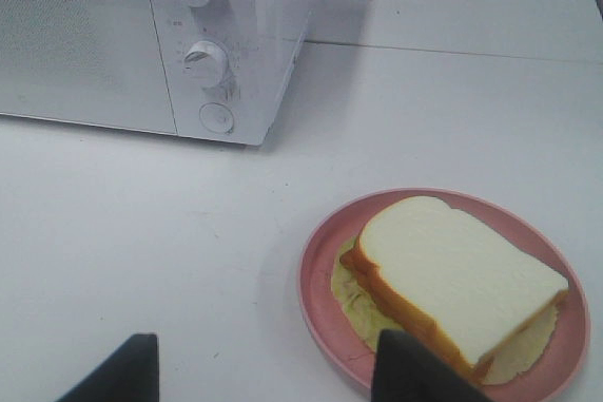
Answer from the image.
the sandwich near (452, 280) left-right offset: 13.7 centimeters to the right
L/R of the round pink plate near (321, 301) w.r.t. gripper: Right
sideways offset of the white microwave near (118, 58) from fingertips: 13.0 centimeters to the left
